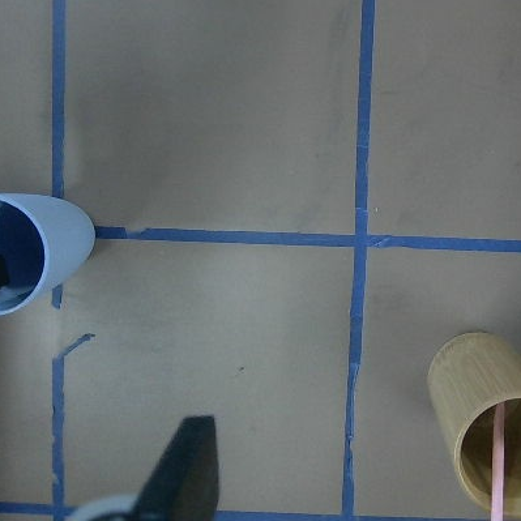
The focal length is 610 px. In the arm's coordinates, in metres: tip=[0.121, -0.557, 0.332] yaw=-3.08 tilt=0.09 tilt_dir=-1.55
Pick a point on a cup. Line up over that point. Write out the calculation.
Cup: pixel (43, 234)
Spot straight below the gripper: (367, 269)
Error right in the picture ~ -0.208 m
Error up in the picture ~ 0.041 m
Picture right, in the arm's axes = (cos(yaw), sin(yaw)) = (cos(-3.08), sin(-3.08)) = (-0.998, -0.062)
Picture up, in the arm's axes = (-sin(yaw), cos(yaw)) = (0.062, -0.998)
Move = error right * picture right + error up * picture up = -0.208 * (-0.998, -0.062) + 0.041 * (0.062, -0.998) = (0.210, -0.028) m
Goal = tip + move = (0.121, -0.557) + (0.210, -0.028) = (0.331, -0.585) m
Length of the move = sqrt(0.210**2 + (-0.028)**2) = 0.212 m
Already lined up (within 0.02 m)? 0.212 >= 0.02, so no
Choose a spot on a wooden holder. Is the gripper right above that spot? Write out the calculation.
Wooden holder: pixel (475, 374)
Spot straight below the gripper: (367, 269)
Error right in the picture ~ 0.070 m
Error up in the picture ~ -0.063 m
Picture right, in the arm's axes = (cos(yaw), sin(yaw)) = (cos(-3.08), sin(-3.08)) = (-0.998, -0.062)
Picture up, in the arm's axes = (-sin(yaw), cos(yaw)) = (0.062, -0.998)
Move = error right * picture right + error up * picture up = 0.070 * (-0.998, -0.062) + (-0.063) * (0.062, -0.998) = (-0.074, 0.059) m
Goal = tip + move = (0.121, -0.557) + (-0.074, 0.059) = (0.047, -0.498) m
Length of the move = sqrt((-0.074)**2 + 0.059**2) = 0.095 m
Lined up (within 0.02 m)? 0.095 >= 0.02, so no
